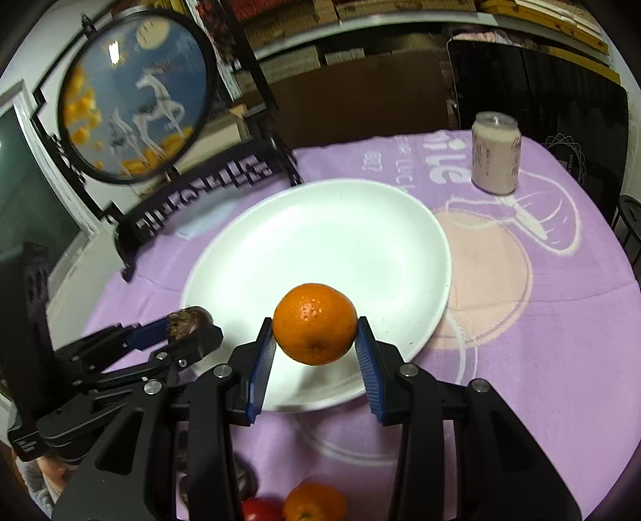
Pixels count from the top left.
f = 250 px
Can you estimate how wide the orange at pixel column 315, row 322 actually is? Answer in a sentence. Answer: To fit around the orange at pixel column 315, row 322, the fingers should spread 41 mm.
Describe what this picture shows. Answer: A black gripper holds an orange over a white plate on a table with a purple cloth, with a can and a round decorative picture in a black stand near the back.
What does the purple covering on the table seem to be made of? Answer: It seems to be made of fabric.
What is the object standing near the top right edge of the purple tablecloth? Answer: It is a light-coloured drink can.
